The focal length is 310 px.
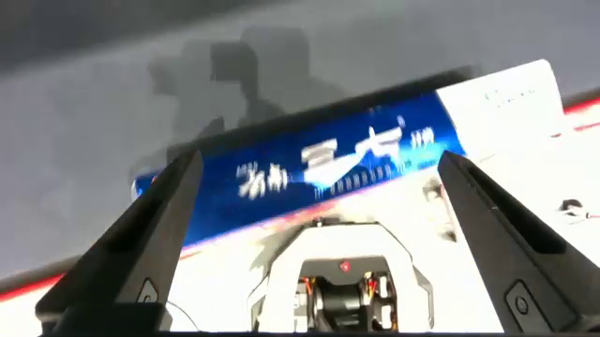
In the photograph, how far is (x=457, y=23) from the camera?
0.756 feet

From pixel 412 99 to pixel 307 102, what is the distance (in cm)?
7.6

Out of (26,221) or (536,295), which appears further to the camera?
(26,221)

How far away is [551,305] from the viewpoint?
7.0 cm

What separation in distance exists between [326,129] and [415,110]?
5.0 centimetres

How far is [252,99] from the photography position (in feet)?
0.692

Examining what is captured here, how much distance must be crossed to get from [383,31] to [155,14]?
0.529 feet

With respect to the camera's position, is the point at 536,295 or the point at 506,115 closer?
the point at 536,295

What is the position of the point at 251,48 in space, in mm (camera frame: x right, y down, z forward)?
(-32, -89, 212)

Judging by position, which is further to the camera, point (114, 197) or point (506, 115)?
point (114, 197)

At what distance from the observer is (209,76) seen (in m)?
0.207

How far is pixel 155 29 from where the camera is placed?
20.3 cm

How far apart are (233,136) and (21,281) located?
159 mm

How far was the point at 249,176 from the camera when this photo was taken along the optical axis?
15.1 centimetres

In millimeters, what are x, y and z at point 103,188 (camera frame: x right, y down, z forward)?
(-125, 8, 196)

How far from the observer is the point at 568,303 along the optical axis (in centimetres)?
6.6

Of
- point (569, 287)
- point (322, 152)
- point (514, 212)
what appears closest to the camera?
point (569, 287)

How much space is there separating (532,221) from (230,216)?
11.9 centimetres

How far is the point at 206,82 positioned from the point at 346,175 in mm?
119

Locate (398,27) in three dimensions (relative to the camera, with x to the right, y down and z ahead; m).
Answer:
(0.076, -0.111, 0.225)

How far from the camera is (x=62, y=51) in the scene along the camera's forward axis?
196mm

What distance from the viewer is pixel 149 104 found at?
20.1cm

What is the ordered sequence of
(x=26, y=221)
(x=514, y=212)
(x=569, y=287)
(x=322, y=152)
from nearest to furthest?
(x=569, y=287) → (x=514, y=212) → (x=322, y=152) → (x=26, y=221)
